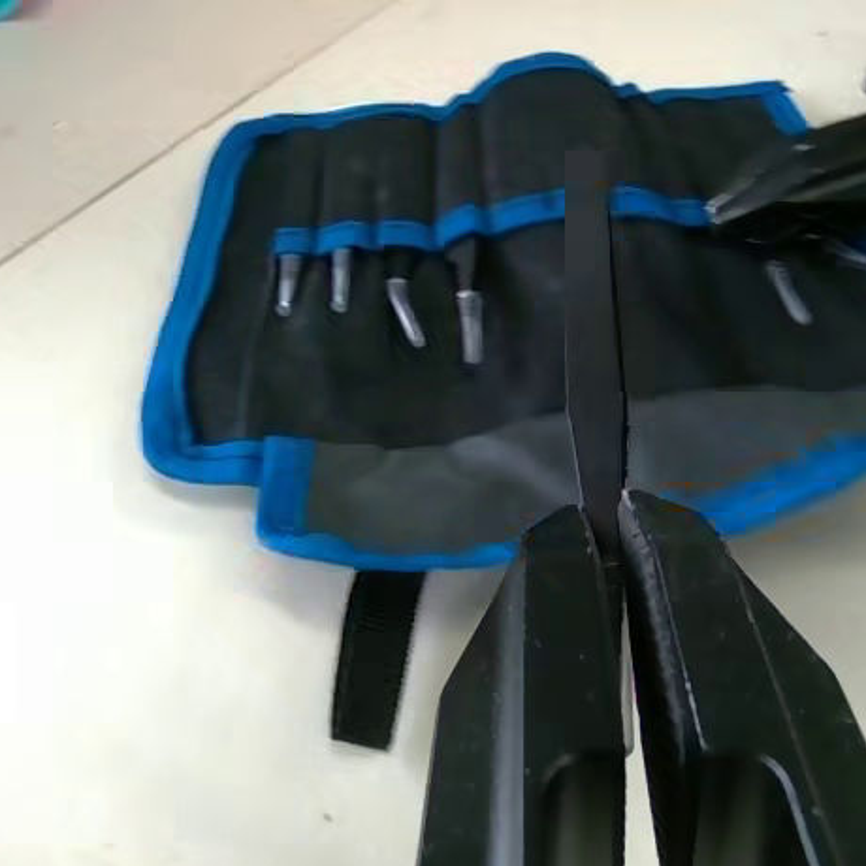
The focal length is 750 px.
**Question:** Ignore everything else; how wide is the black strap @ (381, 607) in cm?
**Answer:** 1.4 cm

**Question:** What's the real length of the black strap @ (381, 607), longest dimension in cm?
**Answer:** 3.6 cm

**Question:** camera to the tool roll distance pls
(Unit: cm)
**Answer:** 20.4 cm

